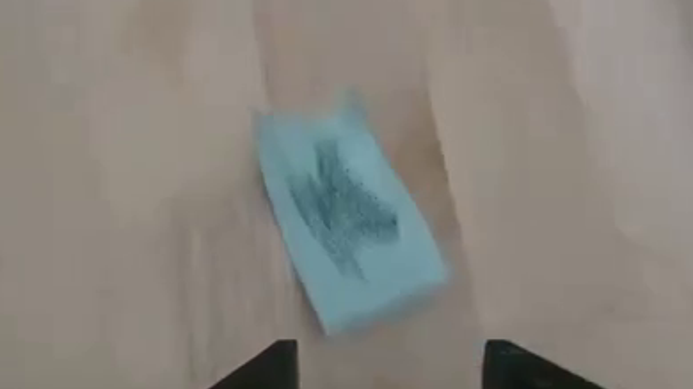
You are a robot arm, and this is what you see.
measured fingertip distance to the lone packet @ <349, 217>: 50 millimeters
